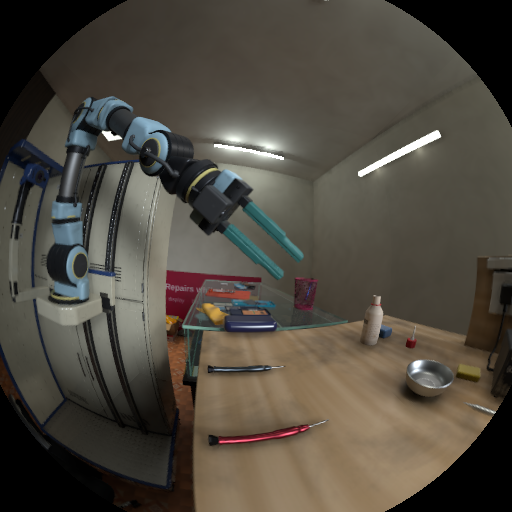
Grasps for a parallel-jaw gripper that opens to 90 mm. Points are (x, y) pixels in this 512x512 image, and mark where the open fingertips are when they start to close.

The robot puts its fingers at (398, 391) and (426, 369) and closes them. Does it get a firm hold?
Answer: Yes

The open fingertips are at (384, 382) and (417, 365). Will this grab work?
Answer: No

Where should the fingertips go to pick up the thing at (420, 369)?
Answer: [[399, 378], [448, 395]]

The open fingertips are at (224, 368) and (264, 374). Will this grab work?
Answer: No

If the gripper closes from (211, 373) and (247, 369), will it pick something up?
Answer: No

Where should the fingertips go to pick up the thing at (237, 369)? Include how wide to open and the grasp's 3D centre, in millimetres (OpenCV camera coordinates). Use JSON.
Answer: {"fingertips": [[242, 383], [245, 361]], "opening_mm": 57, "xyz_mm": [-17, 164, 206]}

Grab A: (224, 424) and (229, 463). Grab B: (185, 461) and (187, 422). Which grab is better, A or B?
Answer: A

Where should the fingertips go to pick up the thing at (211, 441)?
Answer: [[269, 425], [279, 449]]

